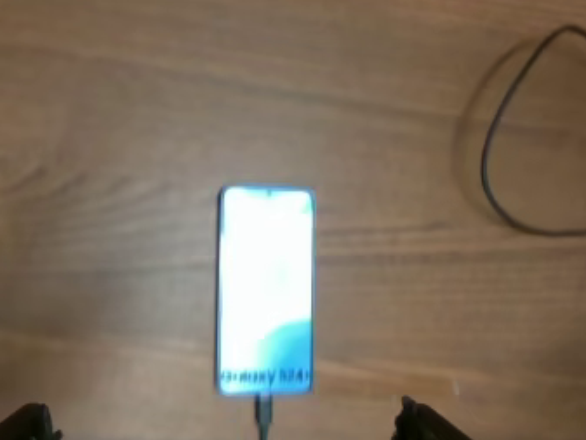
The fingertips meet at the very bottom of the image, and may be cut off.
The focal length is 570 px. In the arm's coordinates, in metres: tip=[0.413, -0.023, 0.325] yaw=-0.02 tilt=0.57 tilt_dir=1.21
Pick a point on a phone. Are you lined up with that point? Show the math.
Phone: pixel (265, 244)
Spot straight below the gripper: (112, 316)
Offset right in the picture: about 0.115 m
Offset up in the picture: about 0.056 m
Picture right, in the arm's axes = (cos(yaw), sin(yaw)) = (cos(-0.02), sin(-0.02)) = (1.000, -0.020)
Picture up, in the arm's axes = (-sin(yaw), cos(yaw)) = (0.020, 1.000)
Move = offset right * picture right + offset up * picture up = 0.115 * (1.000, -0.020) + 0.056 * (0.020, 1.000) = (0.116, 0.054) m
Target = tip + move = (0.413, -0.023) + (0.116, 0.054) = (0.529, 0.031) m
Length of the move = sqrt(0.116^2 + 0.054^2) = 0.128 m
Lined up (within 0.02 m)? 0.128 >= 0.02, so no
